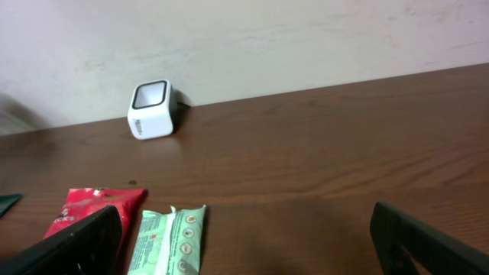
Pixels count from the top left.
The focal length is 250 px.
Robot, how far forward along the gripper's pointing direction is the pale green packet seen at <166, 248> from your fingertips?
The pale green packet seen at <166, 248> lies ahead of the gripper tips, along the gripper axis, by 4.3 in.

How far should the fingers shift up or down, in the wrist frame, to be in line with the pale green packet seen at <166, 248>?
Seen from the wrist camera, the pale green packet seen at <166, 248> sits off the gripper axis vertically, at 5.5 in down.

does the gripper need to shift left to line up with the pale green packet seen at <166, 248>
yes

